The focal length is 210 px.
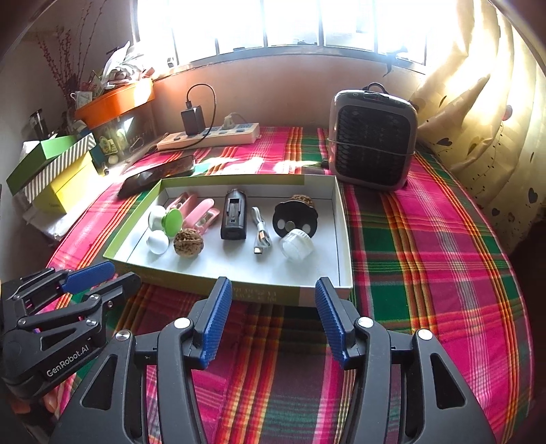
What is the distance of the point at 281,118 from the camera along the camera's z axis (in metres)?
0.505

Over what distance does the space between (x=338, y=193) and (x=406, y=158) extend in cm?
11.2

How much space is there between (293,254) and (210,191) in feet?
0.498

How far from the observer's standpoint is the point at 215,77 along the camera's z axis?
45.5 centimetres

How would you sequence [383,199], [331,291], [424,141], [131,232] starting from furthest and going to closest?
[424,141] → [383,199] → [131,232] → [331,291]

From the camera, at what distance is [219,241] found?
0.726 feet

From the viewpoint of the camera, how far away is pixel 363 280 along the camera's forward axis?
0.578 feet

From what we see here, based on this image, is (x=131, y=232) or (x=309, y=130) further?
(x=309, y=130)

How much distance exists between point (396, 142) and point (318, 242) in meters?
0.159

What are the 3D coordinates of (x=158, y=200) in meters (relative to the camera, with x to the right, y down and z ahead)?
(-0.160, -0.040, 0.265)

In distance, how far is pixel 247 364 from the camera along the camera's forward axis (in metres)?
0.133

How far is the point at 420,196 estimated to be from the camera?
260 millimetres

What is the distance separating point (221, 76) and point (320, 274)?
22.07 inches

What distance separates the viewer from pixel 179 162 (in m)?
0.364

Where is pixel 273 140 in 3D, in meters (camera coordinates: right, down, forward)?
(0.004, -0.190, 0.425)

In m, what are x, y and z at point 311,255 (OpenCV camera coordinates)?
(0.039, 0.026, 0.199)

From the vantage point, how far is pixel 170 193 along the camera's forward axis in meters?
0.282

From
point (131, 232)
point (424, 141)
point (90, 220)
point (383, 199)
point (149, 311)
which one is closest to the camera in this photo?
point (149, 311)

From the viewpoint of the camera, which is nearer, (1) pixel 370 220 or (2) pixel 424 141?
(1) pixel 370 220

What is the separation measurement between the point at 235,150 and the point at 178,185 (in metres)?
0.165

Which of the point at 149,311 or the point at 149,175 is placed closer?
the point at 149,311

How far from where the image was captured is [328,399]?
0.355ft

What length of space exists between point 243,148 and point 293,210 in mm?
256
